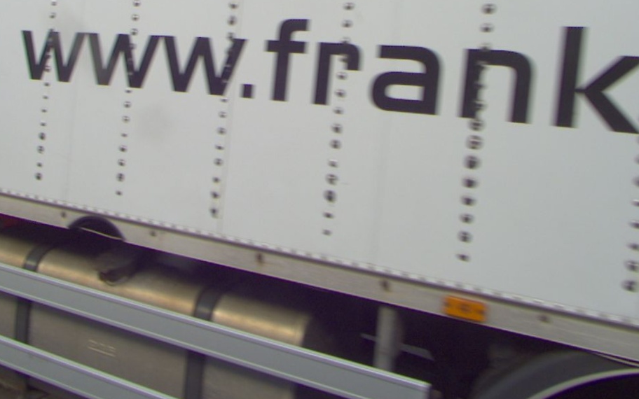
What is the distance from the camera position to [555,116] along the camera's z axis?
187 cm

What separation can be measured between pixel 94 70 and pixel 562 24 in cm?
154

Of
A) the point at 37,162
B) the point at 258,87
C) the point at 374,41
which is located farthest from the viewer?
the point at 37,162

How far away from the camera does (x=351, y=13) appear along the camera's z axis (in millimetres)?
2057

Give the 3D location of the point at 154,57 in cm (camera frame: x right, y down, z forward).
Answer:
(-57, -48, 233)

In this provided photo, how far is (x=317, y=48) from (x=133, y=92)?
27.5 inches

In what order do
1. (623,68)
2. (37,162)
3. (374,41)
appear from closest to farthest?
(623,68), (374,41), (37,162)

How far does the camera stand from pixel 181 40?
227cm

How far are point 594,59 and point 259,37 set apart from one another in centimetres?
96

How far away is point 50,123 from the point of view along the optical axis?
2512 millimetres

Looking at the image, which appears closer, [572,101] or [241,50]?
[572,101]

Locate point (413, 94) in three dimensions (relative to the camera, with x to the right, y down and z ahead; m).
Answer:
(0.27, -0.29, 2.03)

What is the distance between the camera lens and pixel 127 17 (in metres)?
2.38

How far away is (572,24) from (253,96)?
945 millimetres

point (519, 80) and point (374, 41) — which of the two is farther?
point (374, 41)

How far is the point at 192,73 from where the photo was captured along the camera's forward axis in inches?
86.5

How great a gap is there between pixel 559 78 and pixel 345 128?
23.3 inches

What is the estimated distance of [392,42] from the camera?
2.03 metres

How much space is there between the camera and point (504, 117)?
195 cm

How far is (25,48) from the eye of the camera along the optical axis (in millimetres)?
2563

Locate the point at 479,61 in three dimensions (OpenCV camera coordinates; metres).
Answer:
(0.43, -0.36, 1.91)

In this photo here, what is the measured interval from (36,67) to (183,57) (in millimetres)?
692
